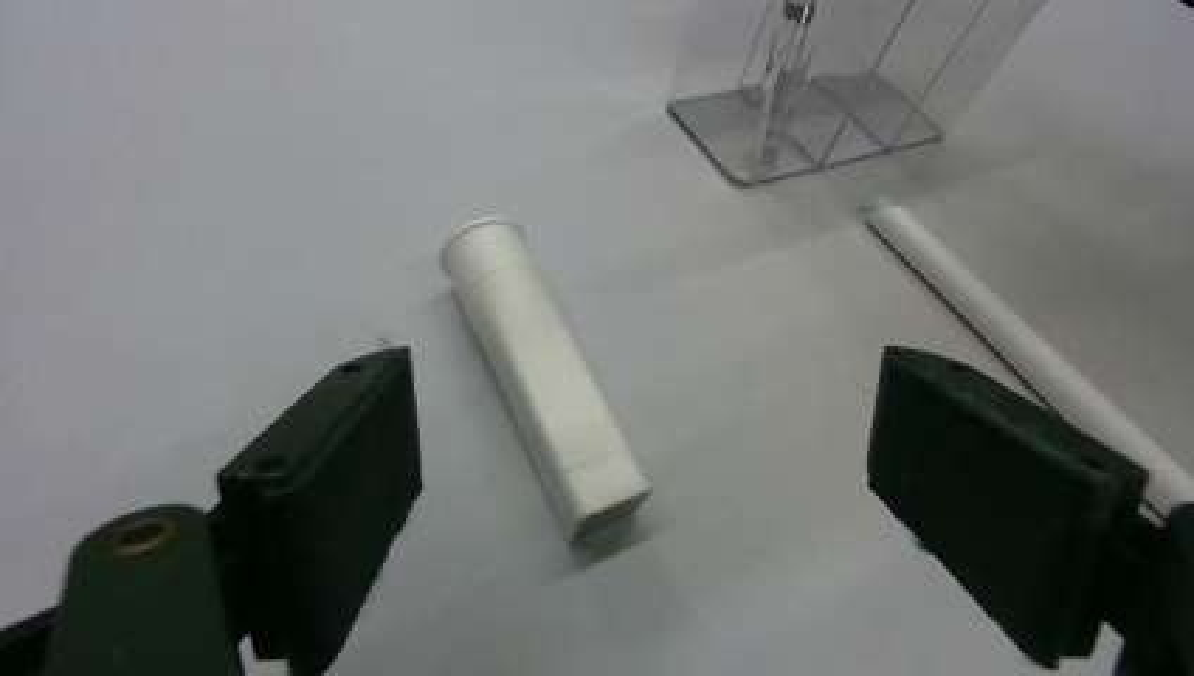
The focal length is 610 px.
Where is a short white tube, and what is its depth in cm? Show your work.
Pixel: (544, 373)
Endpoints: (502, 392), (582, 352)
Size in the image = sqrt((582 - 502)^2 + (392 - 352)^2) = 89 px
Actual size ≈ 2.3 cm
Depth = focal length * actual size / size in the image = 610 * 2.3 / 89 = 15.8 cm
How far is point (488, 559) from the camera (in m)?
0.14
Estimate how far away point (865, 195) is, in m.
0.25
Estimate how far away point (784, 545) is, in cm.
15.8
